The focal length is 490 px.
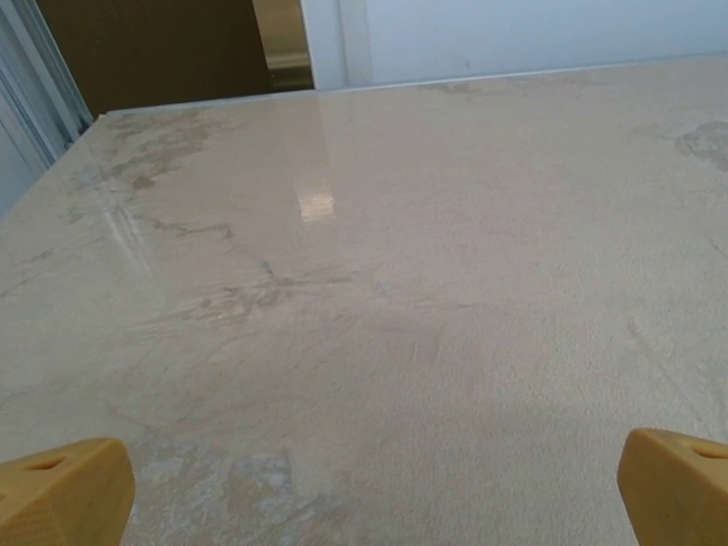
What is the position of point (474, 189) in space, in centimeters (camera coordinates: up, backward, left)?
(5.1, -29.7, -6.7)

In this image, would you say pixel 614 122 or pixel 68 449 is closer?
pixel 68 449

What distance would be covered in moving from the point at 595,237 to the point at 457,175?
9.5cm

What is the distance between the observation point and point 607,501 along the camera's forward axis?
155 millimetres

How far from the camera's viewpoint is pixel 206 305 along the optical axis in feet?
0.808

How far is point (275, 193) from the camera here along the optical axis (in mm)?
319

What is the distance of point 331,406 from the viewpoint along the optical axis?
0.194m

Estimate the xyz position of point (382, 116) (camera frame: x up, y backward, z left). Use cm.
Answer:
(12.4, -38.9, -1.5)

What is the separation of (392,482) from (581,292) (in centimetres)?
12.4

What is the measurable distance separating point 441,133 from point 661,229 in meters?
0.163

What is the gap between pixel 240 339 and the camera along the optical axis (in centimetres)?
22.6

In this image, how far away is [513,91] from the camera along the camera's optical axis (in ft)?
1.309

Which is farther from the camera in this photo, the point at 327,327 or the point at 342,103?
the point at 342,103

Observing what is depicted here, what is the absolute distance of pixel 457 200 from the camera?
29.1 centimetres

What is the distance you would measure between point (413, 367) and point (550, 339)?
0.196 ft

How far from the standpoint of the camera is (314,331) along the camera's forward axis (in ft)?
0.738

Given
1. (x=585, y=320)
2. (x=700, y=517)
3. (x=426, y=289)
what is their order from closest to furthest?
(x=700, y=517) < (x=585, y=320) < (x=426, y=289)

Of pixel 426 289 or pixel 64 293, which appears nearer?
pixel 426 289

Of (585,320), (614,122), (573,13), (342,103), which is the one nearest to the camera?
(585,320)

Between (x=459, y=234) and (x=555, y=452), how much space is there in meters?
0.129

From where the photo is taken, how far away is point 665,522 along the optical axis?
3.09 inches

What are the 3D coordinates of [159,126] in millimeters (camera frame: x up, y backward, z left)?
(127, -424, 177)

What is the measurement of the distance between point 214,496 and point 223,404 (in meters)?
0.038
